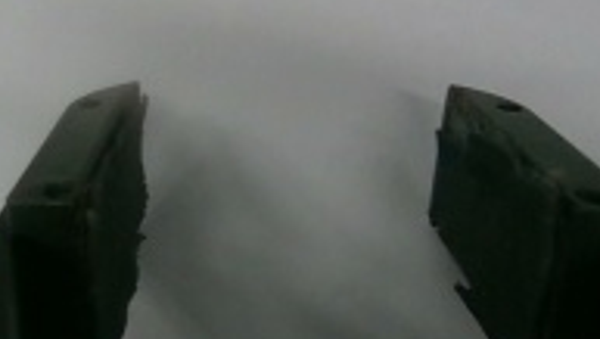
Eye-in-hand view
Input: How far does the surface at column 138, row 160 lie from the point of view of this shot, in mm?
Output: About 100 mm.
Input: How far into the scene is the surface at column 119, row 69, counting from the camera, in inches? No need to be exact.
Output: About 6 in.
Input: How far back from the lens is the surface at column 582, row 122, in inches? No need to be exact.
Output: About 6 in.
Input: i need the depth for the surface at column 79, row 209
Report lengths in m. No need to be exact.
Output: About 0.07 m.
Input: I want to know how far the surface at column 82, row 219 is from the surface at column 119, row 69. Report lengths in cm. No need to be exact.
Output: About 8 cm.
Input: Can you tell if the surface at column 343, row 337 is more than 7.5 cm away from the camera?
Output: Yes.
